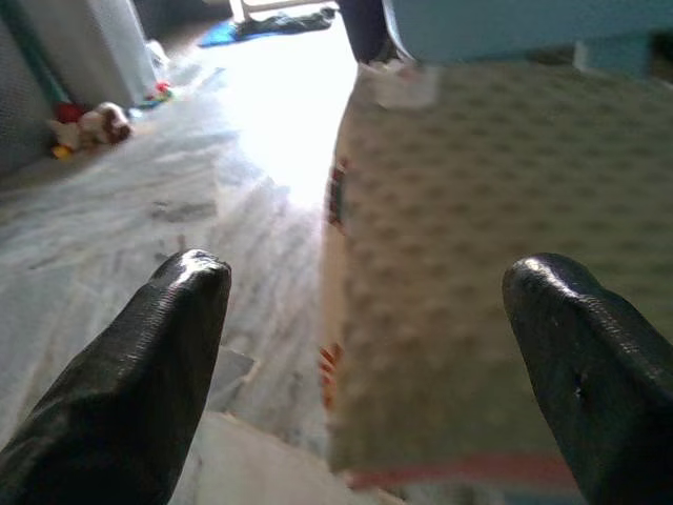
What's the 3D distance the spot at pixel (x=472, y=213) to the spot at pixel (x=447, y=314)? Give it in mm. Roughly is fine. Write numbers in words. Sixty-seven millimetres
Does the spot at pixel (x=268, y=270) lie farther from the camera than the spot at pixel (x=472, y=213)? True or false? True
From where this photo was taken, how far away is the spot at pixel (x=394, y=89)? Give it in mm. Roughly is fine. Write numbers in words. Three hundred eight millimetres
